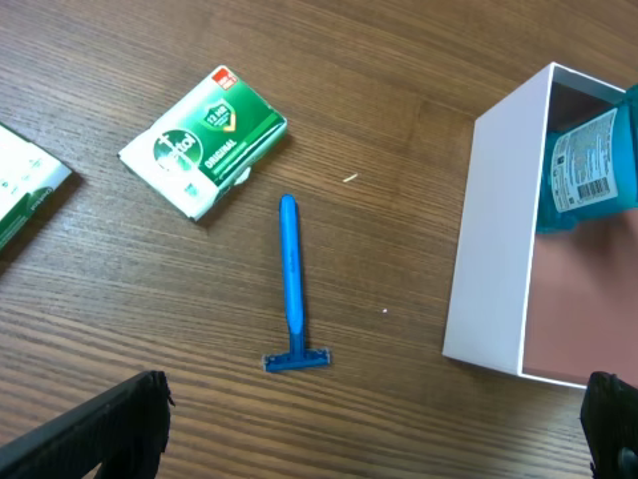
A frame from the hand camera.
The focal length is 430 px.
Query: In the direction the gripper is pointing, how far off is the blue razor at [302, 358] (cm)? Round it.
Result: 14
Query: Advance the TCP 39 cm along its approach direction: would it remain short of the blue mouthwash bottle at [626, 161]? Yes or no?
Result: No.
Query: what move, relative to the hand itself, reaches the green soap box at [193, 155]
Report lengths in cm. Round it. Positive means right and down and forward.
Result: (-11, +0, +18)
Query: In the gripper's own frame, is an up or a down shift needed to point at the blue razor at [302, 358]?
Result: down
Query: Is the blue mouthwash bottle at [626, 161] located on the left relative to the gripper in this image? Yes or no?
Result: No.
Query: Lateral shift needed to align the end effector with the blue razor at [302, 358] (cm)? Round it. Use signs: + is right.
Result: -5
